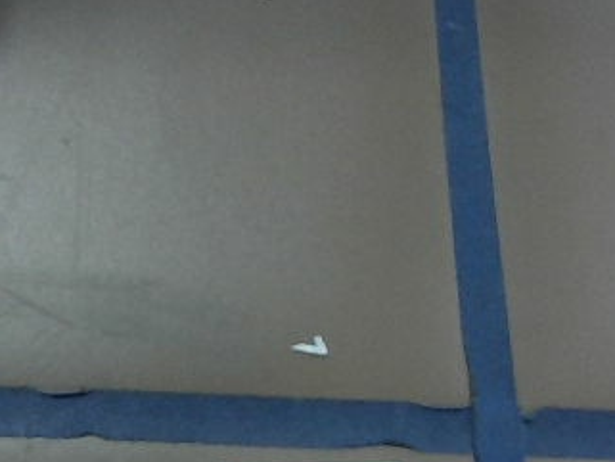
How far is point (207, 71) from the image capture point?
211 mm

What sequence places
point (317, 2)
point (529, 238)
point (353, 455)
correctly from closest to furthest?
1. point (353, 455)
2. point (529, 238)
3. point (317, 2)

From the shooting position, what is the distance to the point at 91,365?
7.00 inches

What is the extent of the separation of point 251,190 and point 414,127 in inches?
1.64

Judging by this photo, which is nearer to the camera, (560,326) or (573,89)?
(560,326)

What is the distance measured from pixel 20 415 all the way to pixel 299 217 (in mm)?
72

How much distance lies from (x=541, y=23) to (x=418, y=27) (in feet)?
0.101

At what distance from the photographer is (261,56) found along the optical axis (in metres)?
0.214

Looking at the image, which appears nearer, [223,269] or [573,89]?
[223,269]

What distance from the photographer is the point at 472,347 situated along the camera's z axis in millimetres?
187

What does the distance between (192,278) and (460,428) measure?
6.3cm

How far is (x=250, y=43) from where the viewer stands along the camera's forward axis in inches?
8.50

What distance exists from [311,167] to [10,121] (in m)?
0.069

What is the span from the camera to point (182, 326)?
0.183 meters

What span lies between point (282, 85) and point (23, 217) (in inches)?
2.65

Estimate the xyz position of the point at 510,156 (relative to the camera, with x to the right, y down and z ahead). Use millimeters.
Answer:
(46, -17, 208)

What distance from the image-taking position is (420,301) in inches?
7.51

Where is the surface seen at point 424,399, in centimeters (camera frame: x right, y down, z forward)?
(2.3, 3.4, 18.2)

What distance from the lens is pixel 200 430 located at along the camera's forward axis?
174mm

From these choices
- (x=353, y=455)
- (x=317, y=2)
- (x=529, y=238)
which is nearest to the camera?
(x=353, y=455)

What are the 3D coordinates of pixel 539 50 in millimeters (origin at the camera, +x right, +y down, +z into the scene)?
(56, -44, 222)

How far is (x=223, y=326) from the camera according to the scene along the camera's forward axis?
18.4cm

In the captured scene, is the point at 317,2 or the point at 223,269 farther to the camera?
the point at 317,2
